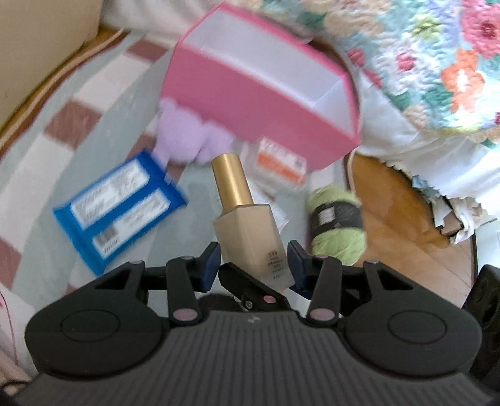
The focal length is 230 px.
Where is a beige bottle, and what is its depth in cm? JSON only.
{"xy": [247, 234], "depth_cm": 14.9}
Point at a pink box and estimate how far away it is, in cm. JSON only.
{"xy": [238, 69], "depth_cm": 22.9}
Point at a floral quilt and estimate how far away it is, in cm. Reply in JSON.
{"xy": [402, 42], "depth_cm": 28.9}
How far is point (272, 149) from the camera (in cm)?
32.4
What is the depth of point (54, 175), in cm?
18.8
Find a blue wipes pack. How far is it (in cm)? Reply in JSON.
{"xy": [103, 220], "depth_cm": 19.5}
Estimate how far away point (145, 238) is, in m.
0.223
